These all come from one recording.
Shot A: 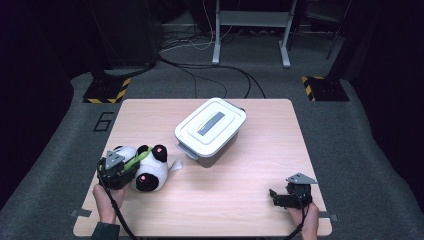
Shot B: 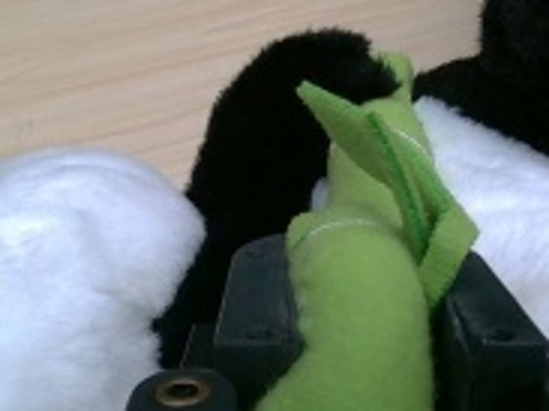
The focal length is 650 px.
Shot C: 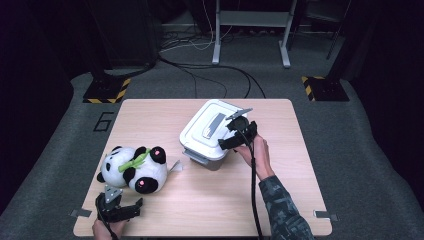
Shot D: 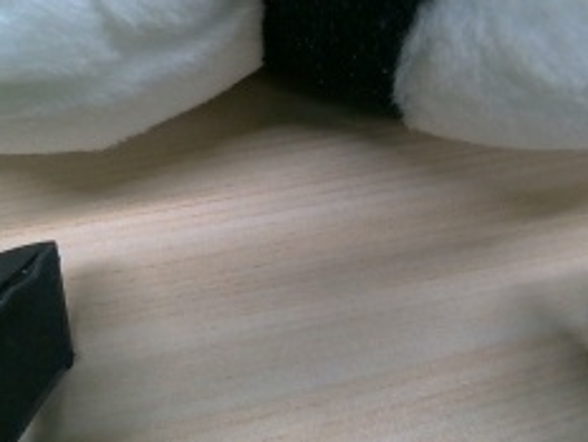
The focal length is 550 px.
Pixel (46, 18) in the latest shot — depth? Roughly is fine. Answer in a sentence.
The photo places pixel (46, 18) in the latest shot at a depth of 62 millimeters.
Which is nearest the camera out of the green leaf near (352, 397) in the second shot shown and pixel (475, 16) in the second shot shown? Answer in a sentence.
Between the green leaf near (352, 397) in the second shot shown and pixel (475, 16) in the second shot shown, the one more in the foreground is the green leaf near (352, 397) in the second shot shown.
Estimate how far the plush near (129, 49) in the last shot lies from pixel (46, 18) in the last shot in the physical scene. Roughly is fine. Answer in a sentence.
The distance separating pixel (46, 18) in the last shot and the plush near (129, 49) in the last shot is roughly 11 millimeters.
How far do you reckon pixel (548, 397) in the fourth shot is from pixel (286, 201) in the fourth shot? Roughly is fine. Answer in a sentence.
The estimated distance from pixel (286, 201) in the fourth shot to pixel (548, 397) in the fourth shot is 63 millimeters.
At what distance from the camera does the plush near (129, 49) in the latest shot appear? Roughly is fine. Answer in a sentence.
Relative to the camera, the plush near (129, 49) in the latest shot sits at a depth of 70 millimeters.
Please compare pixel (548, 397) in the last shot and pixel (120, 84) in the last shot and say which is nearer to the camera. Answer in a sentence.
Checking pixel (548, 397) in the last shot against pixel (120, 84) in the last shot, the one with less depth is pixel (120, 84) in the last shot.
